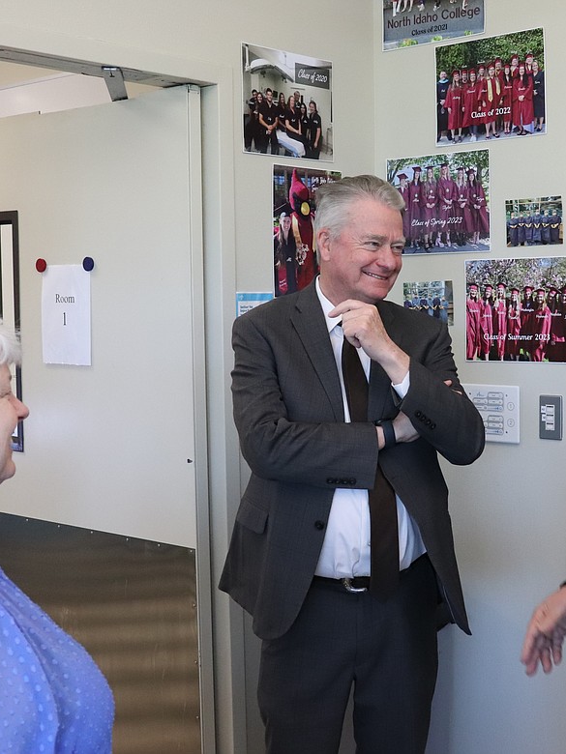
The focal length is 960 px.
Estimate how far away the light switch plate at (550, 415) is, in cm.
286.7
